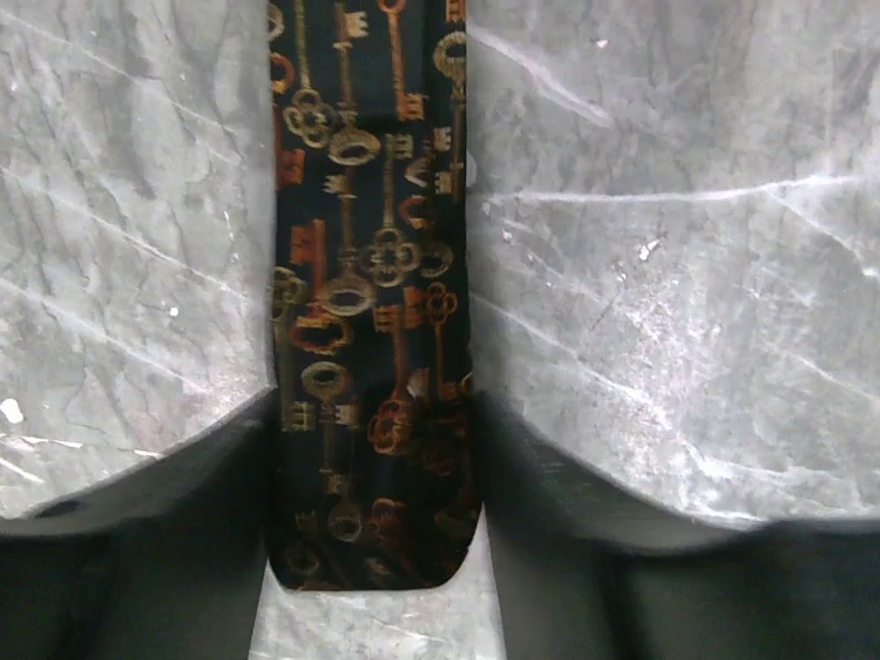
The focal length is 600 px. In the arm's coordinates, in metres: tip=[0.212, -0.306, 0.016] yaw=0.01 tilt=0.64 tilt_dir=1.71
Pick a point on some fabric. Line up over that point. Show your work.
Fabric: pixel (377, 502)
Spot straight below the gripper: (382, 403)
Offset right in the image ≈ 0.003 m
Offset up in the image ≈ -0.011 m
Image right, in the arm's axes = (cos(yaw), sin(yaw)) = (cos(0.01), sin(0.01)) = (1.000, 0.010)
Image up, in the arm's axes = (-sin(yaw), cos(yaw)) = (-0.010, 1.000)
Move = offset right · image right + offset up · image up = 0.003 · (1.000, 0.010) + (-0.011) · (-0.010, 1.000) = (0.003, -0.011) m
Target = tip + move = (0.212, -0.306) + (0.003, -0.011) = (0.215, -0.317) m
Length of the move = √(0.003² + (-0.011)²) = 0.011 m
Lined up before moving (within 0.02 m)? 0.011 < 0.02, so yes
